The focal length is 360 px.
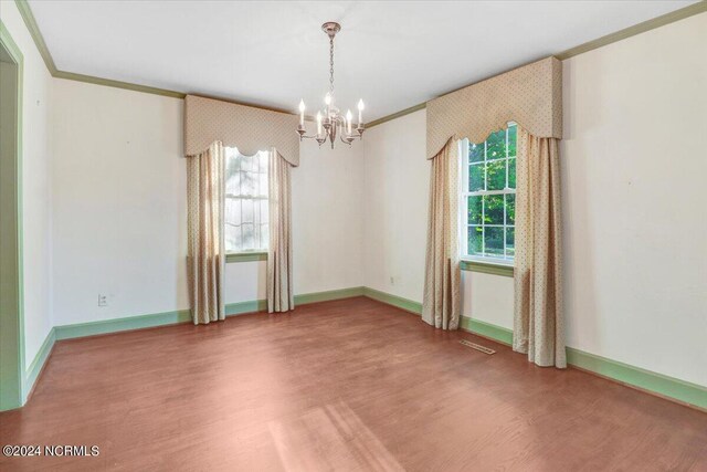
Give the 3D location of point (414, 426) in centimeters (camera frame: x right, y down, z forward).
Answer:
(39, 121, 229)

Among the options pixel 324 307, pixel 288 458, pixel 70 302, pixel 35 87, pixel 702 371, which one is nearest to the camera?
pixel 288 458

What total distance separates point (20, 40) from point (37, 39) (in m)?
0.49

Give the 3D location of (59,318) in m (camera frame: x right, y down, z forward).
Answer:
(-3.09, 0.87, 3.77)

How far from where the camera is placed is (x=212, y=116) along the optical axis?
436 centimetres

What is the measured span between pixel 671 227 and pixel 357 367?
2643mm

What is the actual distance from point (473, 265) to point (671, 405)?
1949 mm

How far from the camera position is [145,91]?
4.11m

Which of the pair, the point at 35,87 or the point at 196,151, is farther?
the point at 196,151

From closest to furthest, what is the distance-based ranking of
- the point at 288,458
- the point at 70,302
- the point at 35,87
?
the point at 288,458, the point at 35,87, the point at 70,302

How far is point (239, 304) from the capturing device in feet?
15.8

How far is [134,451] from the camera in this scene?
6.72 feet

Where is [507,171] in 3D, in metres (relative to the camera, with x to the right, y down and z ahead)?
(1.61, -0.67, 3.75)

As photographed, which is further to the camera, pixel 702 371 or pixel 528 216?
pixel 528 216

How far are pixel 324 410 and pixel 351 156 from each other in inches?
162

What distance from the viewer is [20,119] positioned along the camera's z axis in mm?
2475

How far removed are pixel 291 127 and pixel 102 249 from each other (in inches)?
107

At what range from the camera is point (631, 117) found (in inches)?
110

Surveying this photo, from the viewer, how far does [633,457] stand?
6.59 feet

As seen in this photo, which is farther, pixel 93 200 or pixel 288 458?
pixel 93 200

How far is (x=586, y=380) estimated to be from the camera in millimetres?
2906

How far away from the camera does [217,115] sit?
14.4 feet

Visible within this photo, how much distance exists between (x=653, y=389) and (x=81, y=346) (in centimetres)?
509
